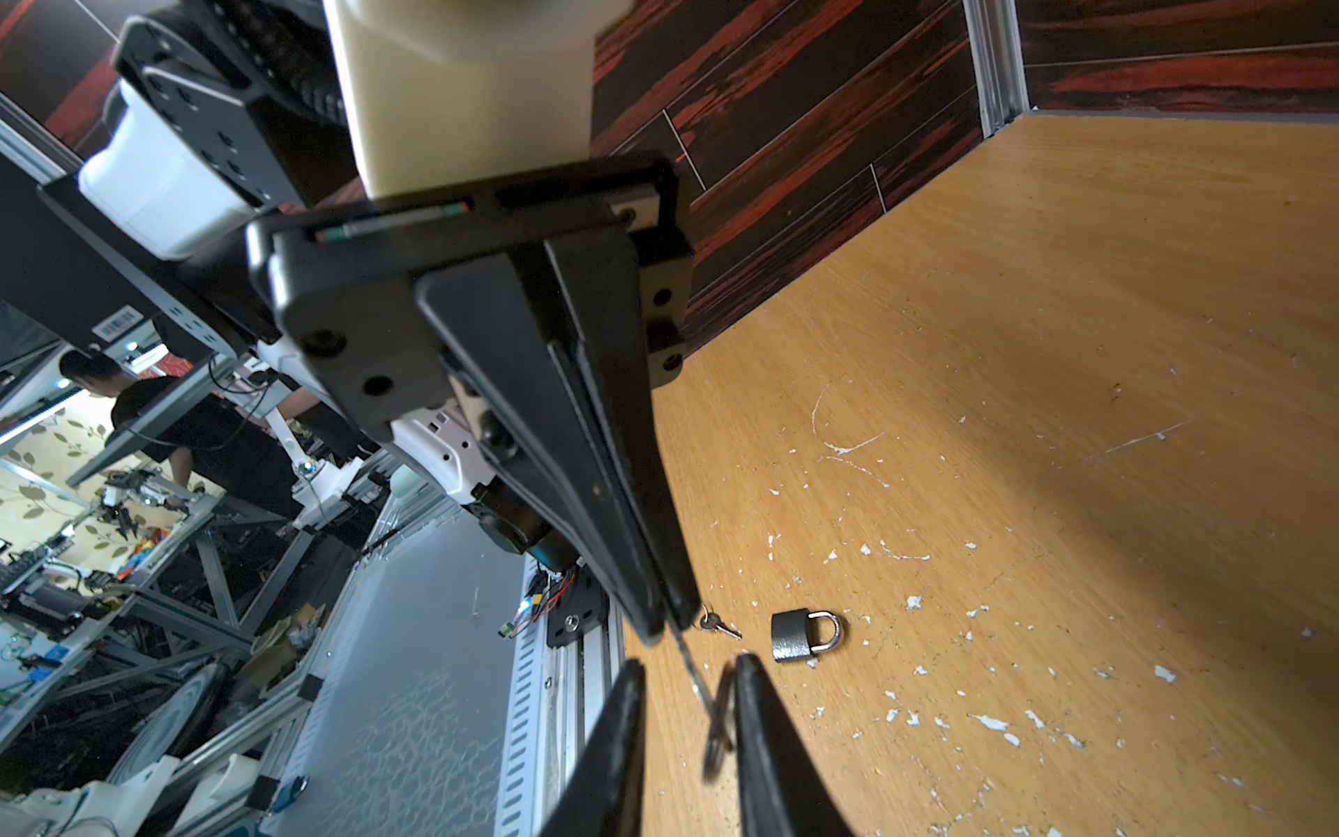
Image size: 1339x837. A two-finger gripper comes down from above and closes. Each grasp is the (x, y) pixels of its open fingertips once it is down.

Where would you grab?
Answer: [[763, 641], [835, 635]]

